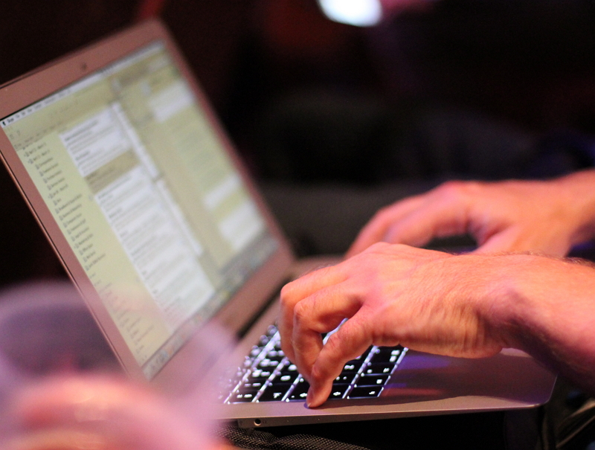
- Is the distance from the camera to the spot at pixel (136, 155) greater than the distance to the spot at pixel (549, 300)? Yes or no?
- Yes.
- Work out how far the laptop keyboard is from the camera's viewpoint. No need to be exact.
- 0.52 m.
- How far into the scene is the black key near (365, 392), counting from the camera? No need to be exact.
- 0.51 m.
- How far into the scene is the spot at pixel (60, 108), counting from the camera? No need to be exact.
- 0.53 m.
